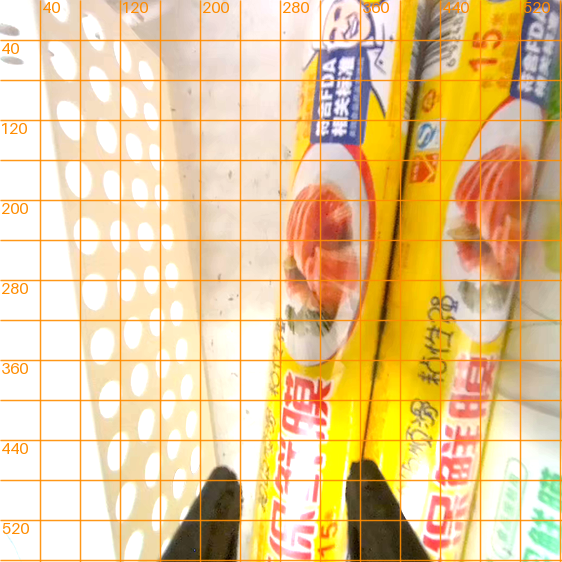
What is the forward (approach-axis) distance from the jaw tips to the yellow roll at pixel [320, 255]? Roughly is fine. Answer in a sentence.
The fingertips would draw level with the yellow roll at pixel [320, 255] after a forward move of 5 cm.
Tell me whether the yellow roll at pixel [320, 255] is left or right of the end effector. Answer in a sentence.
Relative to the end effector, the yellow roll at pixel [320, 255] falls on the right.
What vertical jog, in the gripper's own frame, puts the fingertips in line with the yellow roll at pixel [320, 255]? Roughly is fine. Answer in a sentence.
Viewed through the wrist-mounted camera, the yellow roll at pixel [320, 255] is displaced vertically from the gripper's boresight by 4 cm up.
